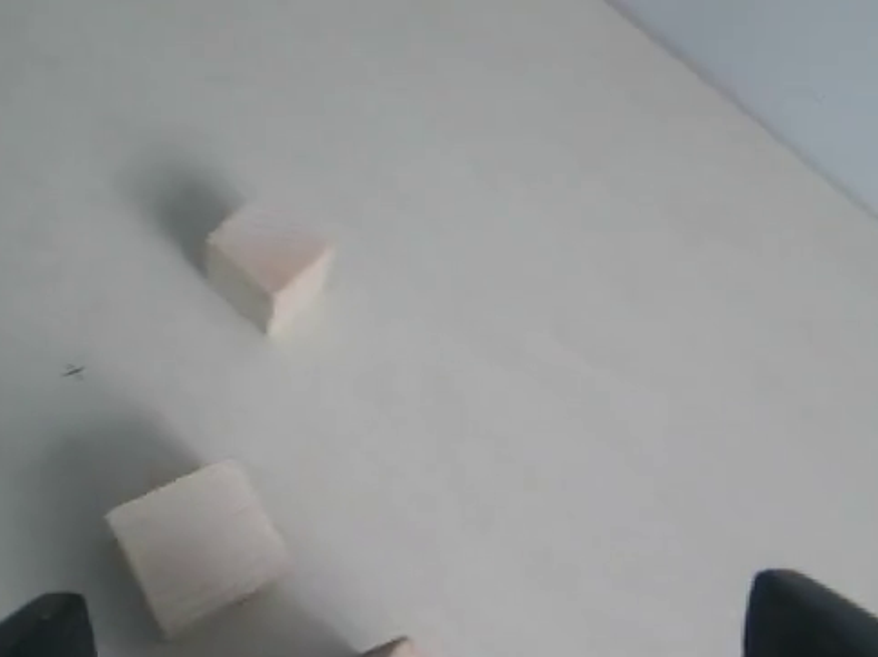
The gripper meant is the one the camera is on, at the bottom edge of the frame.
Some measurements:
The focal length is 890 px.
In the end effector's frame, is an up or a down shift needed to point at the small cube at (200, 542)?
Down

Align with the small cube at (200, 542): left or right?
Left

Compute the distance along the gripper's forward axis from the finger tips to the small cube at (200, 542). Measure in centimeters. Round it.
18 cm

